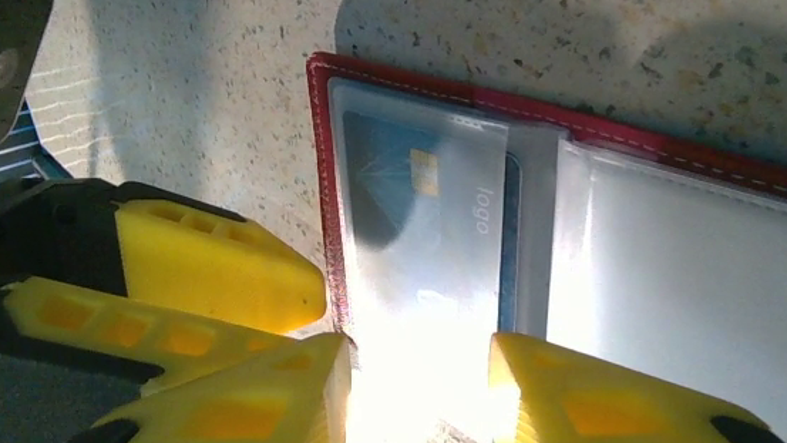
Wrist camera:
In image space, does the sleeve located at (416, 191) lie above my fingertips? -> Yes.
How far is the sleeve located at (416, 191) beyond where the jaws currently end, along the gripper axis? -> Looks like 0.048 m.
